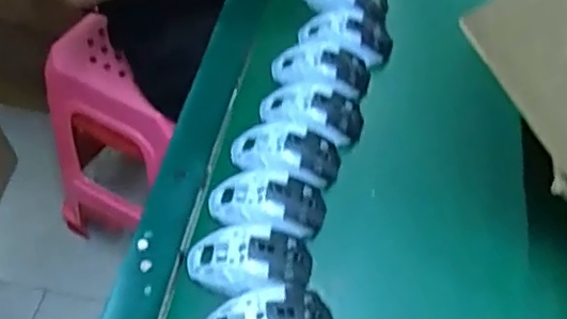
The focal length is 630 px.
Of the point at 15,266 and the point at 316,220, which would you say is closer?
the point at 316,220

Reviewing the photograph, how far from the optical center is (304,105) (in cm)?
69.7

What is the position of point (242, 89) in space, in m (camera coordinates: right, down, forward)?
(-0.049, -0.085, 0.760)

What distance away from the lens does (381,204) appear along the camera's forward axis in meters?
0.682

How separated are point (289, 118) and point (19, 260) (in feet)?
3.392

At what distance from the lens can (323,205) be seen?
655 millimetres

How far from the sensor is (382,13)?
0.837m

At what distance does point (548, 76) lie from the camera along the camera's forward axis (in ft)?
1.615

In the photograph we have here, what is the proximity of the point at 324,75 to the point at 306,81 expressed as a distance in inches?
0.96

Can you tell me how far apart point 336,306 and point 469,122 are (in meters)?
0.311

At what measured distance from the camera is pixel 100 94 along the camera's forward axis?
3.565 ft

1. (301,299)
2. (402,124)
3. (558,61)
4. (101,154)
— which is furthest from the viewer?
(101,154)

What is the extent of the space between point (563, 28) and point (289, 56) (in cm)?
35.6

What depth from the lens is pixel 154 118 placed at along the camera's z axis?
1.072m

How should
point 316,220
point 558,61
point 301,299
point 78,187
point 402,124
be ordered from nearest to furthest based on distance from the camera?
1. point 558,61
2. point 301,299
3. point 316,220
4. point 402,124
5. point 78,187

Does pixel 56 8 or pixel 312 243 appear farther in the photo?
pixel 56 8

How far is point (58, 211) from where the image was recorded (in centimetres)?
153.5

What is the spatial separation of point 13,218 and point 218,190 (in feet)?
3.559

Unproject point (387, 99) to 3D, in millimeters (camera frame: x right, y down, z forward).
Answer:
(126, -72, 761)

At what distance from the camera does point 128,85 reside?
1.086 meters

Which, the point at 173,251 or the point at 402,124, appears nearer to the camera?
the point at 173,251

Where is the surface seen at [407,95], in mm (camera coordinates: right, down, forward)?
(152, -79, 771)

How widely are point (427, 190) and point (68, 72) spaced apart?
68.7 cm
